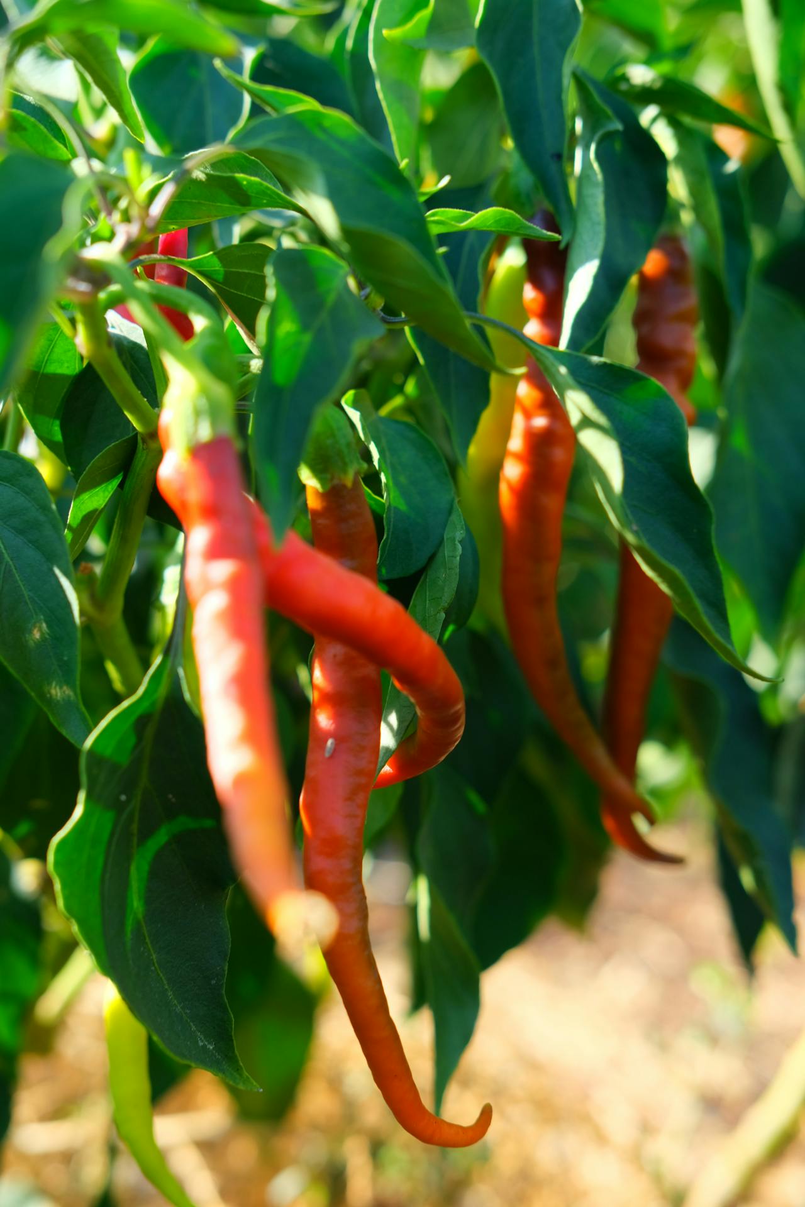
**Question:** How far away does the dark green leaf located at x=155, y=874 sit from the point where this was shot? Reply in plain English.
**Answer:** The camera sees the dark green leaf located at x=155, y=874 at a depth of 0.359 m.

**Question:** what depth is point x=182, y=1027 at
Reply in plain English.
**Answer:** The camera depth at point x=182, y=1027 is 0.349 m.

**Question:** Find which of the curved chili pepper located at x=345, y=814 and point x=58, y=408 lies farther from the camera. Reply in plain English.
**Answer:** When the curved chili pepper located at x=345, y=814 and point x=58, y=408 are compared by camera distance, the farther is point x=58, y=408.

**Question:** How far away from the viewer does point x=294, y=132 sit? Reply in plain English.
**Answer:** The photo places point x=294, y=132 at a depth of 0.318 m.

